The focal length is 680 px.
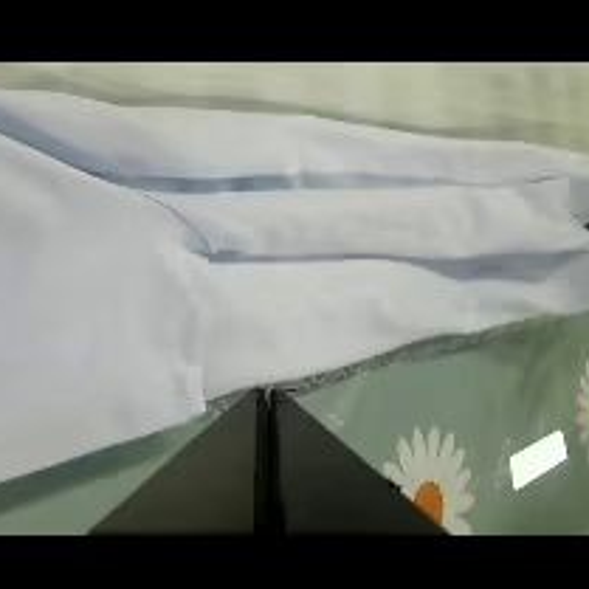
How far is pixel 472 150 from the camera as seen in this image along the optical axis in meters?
0.533

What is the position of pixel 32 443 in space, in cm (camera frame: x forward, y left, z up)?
(28.1, 11.0, -6.3)

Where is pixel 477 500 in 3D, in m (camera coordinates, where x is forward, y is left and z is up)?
(0.522, -0.141, -0.159)

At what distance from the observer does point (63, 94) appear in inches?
11.94

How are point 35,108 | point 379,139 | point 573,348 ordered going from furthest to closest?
point 573,348 → point 379,139 → point 35,108

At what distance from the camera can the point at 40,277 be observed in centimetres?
28.9

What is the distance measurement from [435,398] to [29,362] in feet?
0.989

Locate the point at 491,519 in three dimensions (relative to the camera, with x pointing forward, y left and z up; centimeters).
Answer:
(53.5, -15.6, -17.8)

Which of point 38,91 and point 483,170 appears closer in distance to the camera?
point 38,91

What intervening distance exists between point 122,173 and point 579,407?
52.0 centimetres

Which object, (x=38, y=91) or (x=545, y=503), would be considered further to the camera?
(x=545, y=503)

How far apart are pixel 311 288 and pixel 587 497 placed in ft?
1.387

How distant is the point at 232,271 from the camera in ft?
1.179

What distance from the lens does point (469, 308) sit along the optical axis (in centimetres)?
52.4

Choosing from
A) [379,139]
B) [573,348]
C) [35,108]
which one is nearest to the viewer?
[35,108]

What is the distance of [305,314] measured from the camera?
0.401 metres

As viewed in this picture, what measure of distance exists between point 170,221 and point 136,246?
0.023m

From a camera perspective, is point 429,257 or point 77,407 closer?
point 77,407

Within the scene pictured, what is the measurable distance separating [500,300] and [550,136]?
0.661 feet

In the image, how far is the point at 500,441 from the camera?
552mm

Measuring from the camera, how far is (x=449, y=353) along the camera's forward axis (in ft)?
1.667

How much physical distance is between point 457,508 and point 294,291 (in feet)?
0.750

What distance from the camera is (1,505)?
272 mm
